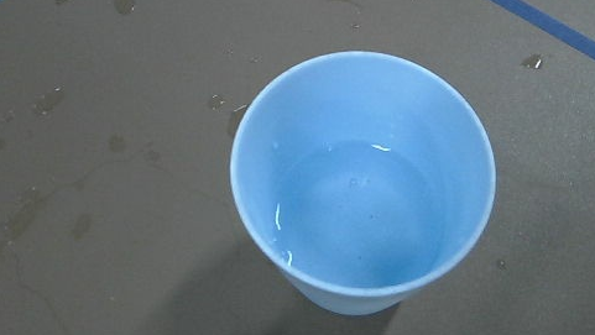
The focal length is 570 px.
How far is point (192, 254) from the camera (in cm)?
23.9
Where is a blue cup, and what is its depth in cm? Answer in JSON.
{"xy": [363, 172], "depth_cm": 23.5}
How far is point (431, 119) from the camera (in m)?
0.193
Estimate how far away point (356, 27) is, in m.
0.297
